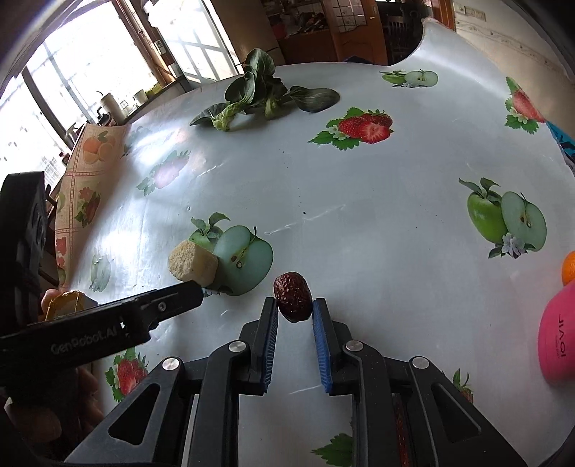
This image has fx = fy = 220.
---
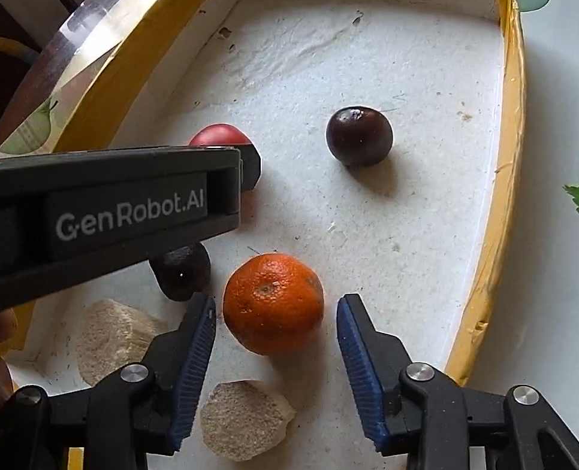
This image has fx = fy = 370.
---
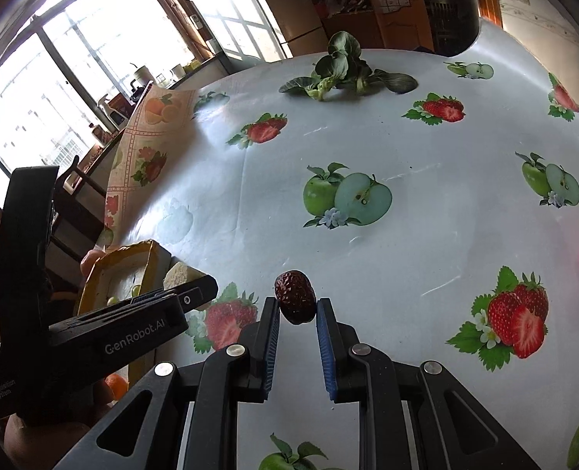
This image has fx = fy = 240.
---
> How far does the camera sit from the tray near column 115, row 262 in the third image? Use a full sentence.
The tray near column 115, row 262 in the third image lies at roughly 32.1 centimeters from the camera.
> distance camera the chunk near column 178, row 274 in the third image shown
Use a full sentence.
The chunk near column 178, row 274 in the third image shown is at a depth of 16.1 centimeters.
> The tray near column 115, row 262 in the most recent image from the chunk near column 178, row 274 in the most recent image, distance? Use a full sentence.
The distance of the tray near column 115, row 262 in the most recent image from the chunk near column 178, row 274 in the most recent image is about 26.3 centimeters.
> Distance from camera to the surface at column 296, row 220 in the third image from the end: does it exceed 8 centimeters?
Yes
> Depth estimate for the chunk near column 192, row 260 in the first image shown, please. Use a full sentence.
The camera sees the chunk near column 192, row 260 in the first image shown at a depth of 14.9 centimeters.
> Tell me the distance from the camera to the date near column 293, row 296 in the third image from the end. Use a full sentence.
From the lens, the date near column 293, row 296 in the third image from the end is about 12.3 centimeters away.
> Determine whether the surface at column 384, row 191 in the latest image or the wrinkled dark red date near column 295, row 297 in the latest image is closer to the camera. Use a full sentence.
In the comparison between the surface at column 384, row 191 in the latest image and the wrinkled dark red date near column 295, row 297 in the latest image, the closer to the camera is the wrinkled dark red date near column 295, row 297 in the latest image.
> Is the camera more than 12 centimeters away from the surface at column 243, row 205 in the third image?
Yes
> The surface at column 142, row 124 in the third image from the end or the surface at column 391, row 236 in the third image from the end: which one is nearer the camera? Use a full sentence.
Of the surface at column 142, row 124 in the third image from the end and the surface at column 391, row 236 in the third image from the end, the one in front from the camera's view is the surface at column 391, row 236 in the third image from the end.
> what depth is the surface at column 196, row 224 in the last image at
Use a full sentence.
The image puts the surface at column 196, row 224 in the last image at a depth of 30.6 centimeters.
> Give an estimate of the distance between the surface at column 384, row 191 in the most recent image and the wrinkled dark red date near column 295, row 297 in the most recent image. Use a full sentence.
The distance from the surface at column 384, row 191 in the most recent image to the wrinkled dark red date near column 295, row 297 in the most recent image is 15.1 centimeters.
